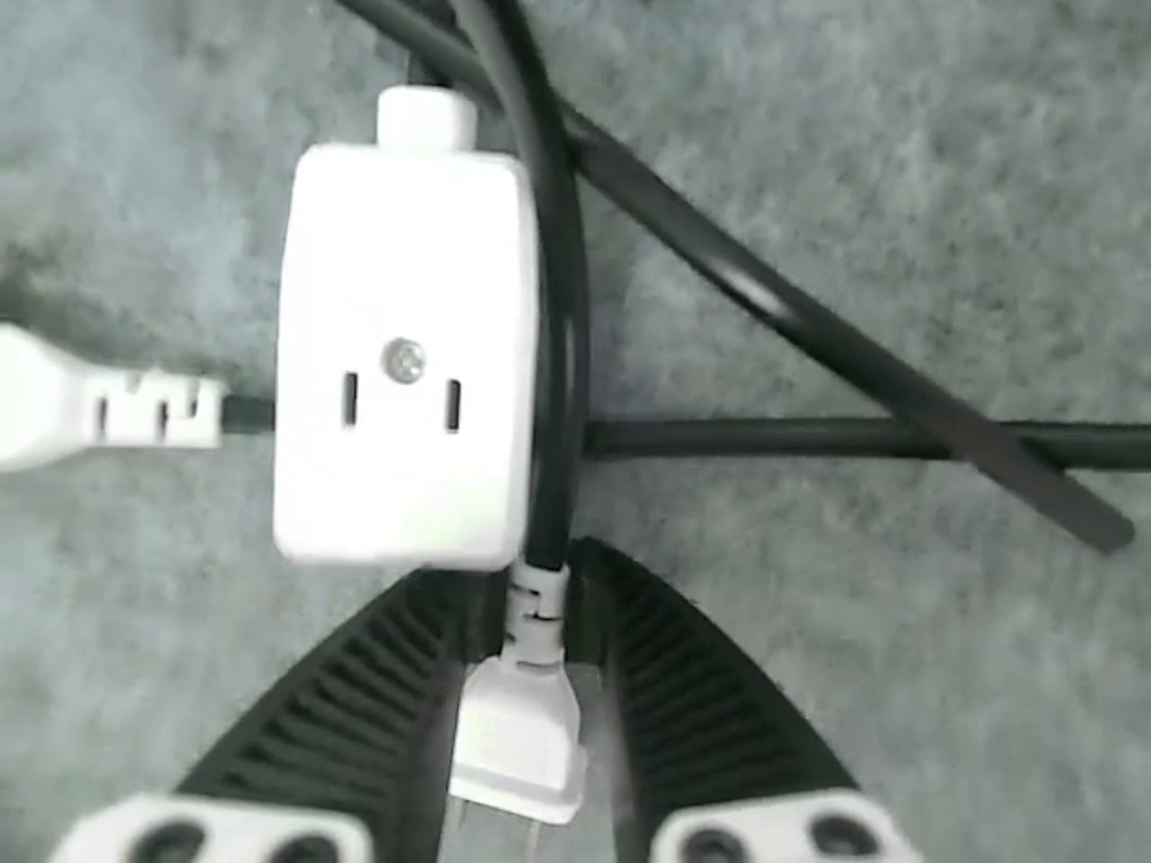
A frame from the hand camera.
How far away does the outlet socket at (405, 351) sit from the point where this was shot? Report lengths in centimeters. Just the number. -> 9.6
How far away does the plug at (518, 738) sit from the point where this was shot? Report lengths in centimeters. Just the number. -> 12.1
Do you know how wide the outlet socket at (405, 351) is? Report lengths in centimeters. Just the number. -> 3.0
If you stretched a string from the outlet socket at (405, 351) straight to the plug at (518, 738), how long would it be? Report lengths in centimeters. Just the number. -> 6.2
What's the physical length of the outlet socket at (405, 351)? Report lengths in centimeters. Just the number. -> 4.9
